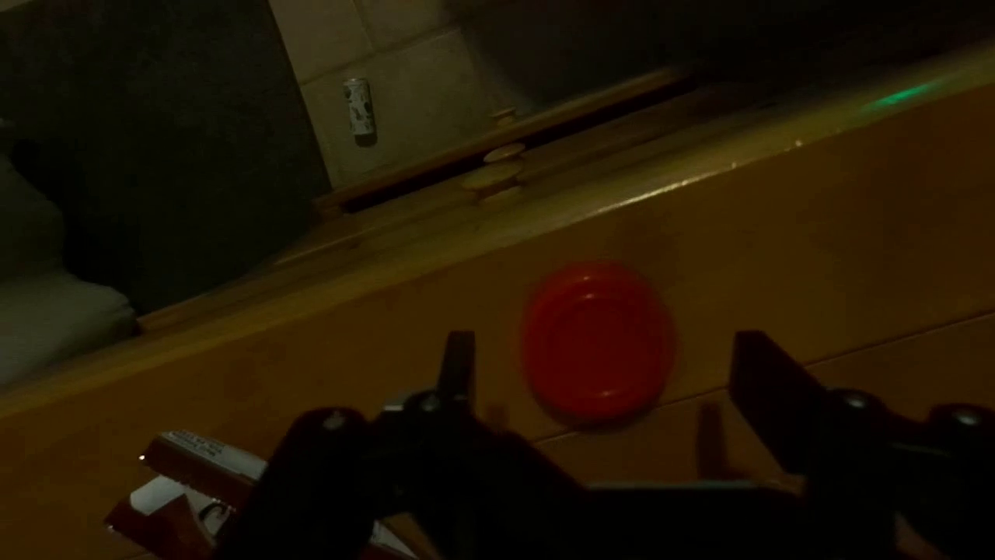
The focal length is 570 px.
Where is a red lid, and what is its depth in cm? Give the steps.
Location: (598, 335)
Opposite edges: (520, 350), (675, 338)
Apparent size = √((675 − 520)² + (350 − 338)²) = 155 px
Real size ≈ 5.7 cm
Depth = focal length × real size ÷ apparent size = 570 × 5.7 ÷ 155 = 21.0 cm
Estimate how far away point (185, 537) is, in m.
0.21
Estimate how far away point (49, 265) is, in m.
1.02
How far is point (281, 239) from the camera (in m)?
1.05
